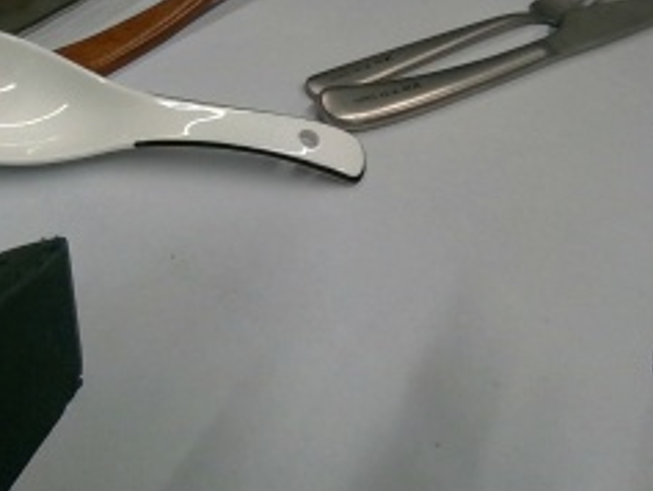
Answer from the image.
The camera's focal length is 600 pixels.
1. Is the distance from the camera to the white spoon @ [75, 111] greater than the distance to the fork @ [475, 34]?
No
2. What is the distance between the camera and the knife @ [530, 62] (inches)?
It's roughly 9.5 inches from the lens.
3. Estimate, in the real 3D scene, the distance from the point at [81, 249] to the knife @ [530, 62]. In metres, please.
Somewhere around 0.186 metres.
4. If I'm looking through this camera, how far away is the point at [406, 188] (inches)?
Estimated at 7.5 inches.
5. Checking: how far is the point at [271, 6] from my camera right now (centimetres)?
24.1 centimetres, roughly.
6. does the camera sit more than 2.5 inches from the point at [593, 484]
Yes
